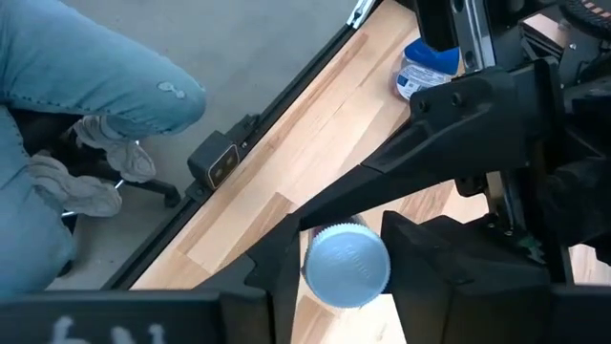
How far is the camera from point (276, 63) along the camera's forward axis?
1.424 metres

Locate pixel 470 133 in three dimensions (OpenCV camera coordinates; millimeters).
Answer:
(51, -13, 99)

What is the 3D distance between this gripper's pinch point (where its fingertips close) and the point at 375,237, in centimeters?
1.6

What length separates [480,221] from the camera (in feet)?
0.477

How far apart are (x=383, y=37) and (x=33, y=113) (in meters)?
0.678

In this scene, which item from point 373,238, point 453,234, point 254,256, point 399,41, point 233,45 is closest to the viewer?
point 254,256

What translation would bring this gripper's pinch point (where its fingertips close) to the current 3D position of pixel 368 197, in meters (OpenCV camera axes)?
(0.010, -0.011, 0.001)

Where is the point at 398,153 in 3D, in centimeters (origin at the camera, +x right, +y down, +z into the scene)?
(3.5, -0.8, 12.1)

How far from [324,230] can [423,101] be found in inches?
2.72

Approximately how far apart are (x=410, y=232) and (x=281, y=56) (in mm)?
1479

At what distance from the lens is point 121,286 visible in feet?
0.959

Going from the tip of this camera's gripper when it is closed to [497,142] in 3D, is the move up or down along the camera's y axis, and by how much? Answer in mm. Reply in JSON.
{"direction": "up", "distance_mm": 29}

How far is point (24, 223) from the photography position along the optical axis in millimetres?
461

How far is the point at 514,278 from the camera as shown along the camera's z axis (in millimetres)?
63

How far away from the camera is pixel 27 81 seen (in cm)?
51.9

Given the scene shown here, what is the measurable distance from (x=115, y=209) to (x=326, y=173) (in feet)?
2.735

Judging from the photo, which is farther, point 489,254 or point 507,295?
point 489,254

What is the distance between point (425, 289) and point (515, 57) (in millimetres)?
96

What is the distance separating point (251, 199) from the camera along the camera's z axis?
348 mm

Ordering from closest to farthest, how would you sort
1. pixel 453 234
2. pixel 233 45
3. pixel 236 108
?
pixel 453 234 < pixel 236 108 < pixel 233 45

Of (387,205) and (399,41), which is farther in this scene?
(399,41)

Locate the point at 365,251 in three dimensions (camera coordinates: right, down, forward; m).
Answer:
(0.017, 0.024, 0.097)

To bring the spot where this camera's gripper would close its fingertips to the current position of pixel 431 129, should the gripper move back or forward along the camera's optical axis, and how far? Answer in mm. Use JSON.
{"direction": "forward", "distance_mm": 18}

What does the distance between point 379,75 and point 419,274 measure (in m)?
0.417

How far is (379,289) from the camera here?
3.91 inches

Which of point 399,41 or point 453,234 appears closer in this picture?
point 453,234

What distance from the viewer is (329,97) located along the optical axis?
1.380 feet
